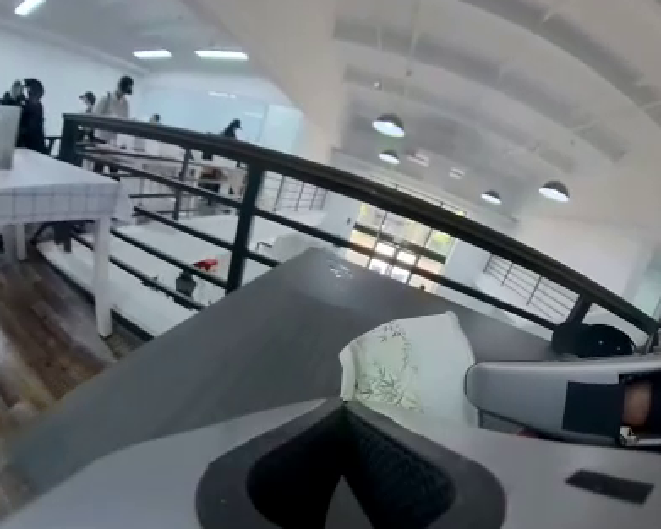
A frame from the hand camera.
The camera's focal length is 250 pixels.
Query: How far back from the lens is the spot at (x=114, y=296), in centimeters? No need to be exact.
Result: It's about 119 cm away.
